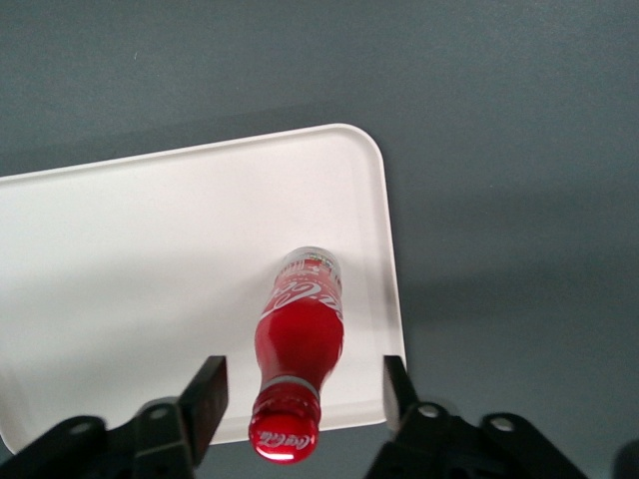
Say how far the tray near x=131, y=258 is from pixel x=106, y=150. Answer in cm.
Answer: That's roughly 9.0cm.
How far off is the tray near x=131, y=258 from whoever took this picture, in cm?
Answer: Close to 32.3cm.
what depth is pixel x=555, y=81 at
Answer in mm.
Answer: The camera is 292mm from pixel x=555, y=81.
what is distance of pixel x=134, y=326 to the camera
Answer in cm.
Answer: Roughly 33.8cm.
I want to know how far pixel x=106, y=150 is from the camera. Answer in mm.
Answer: Around 303mm.
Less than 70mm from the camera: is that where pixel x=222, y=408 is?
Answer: no
